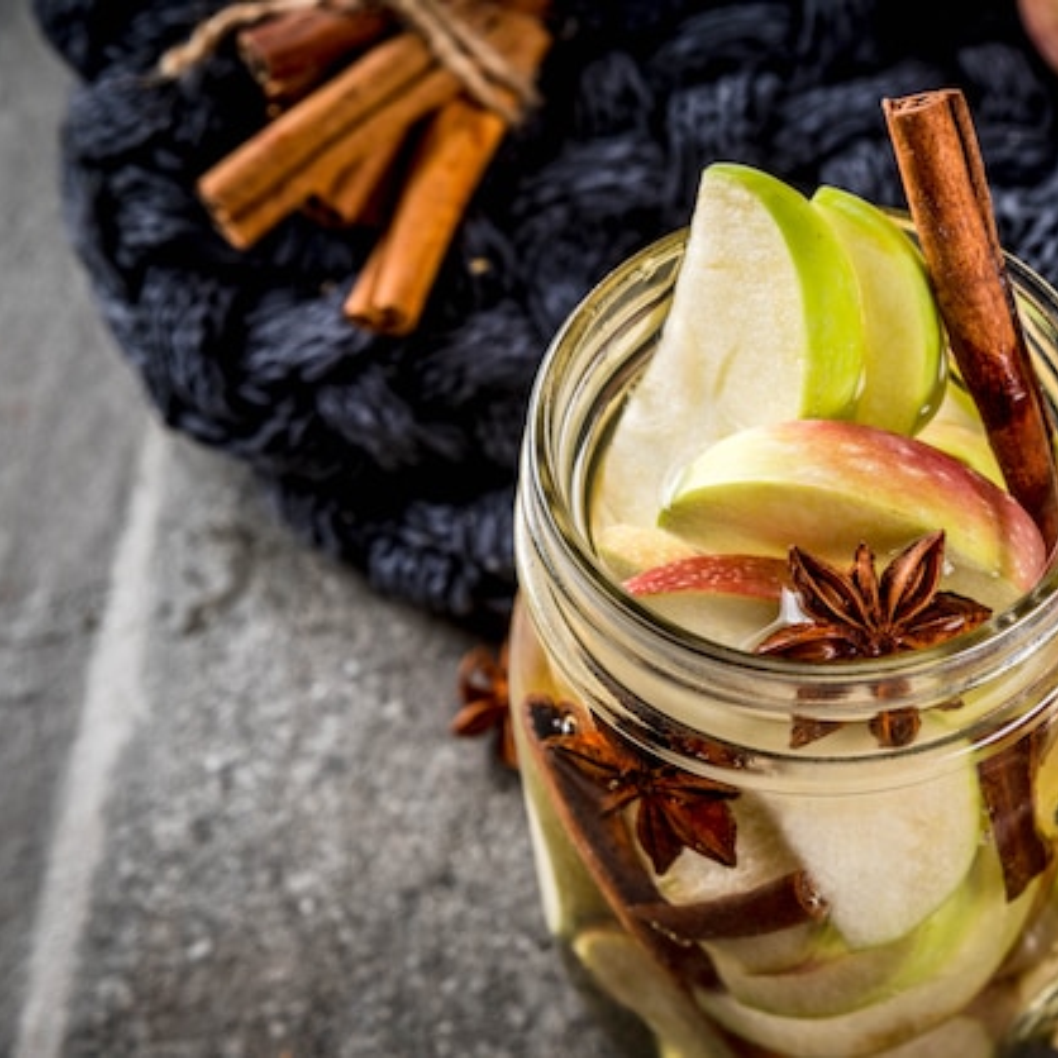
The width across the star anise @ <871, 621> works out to 2.4 centimetres.
